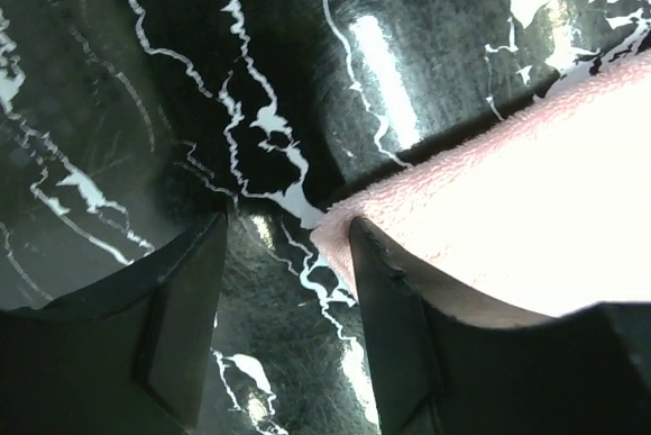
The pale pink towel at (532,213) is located 8.5 cm from the end effector's fingertips.
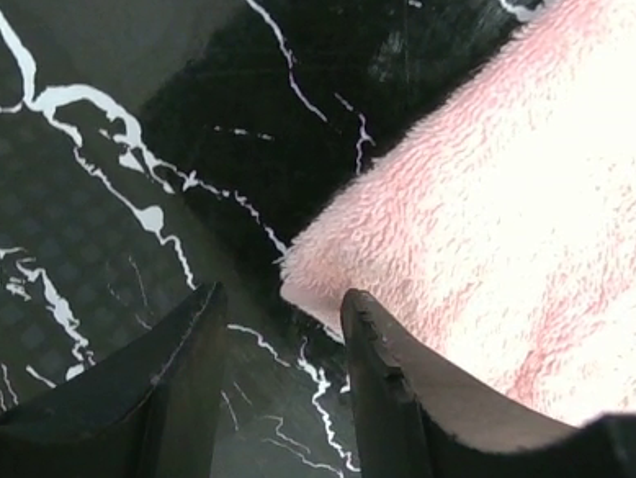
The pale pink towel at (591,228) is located 6.9 cm from the end effector's fingertips.
